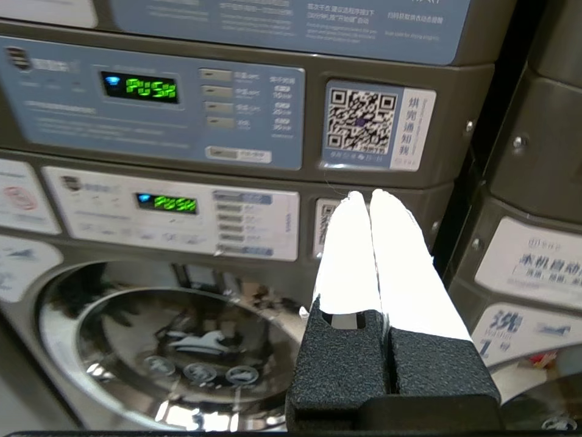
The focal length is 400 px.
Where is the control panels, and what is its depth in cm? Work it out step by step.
Location: (145, 115)
Endpoints: (2, 87), (303, 121)
Span in the image = sqrt((303 - 2)**2 + (121 - 87)**2) = 303 px
Actual span ~ 29.2 cm
Distance from the camera = focal length * actual span / span in the image = 400 * 29.2 / 303 = 38.5 cm
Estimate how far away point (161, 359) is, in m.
0.71
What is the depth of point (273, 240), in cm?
49.0
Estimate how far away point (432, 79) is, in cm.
36.0
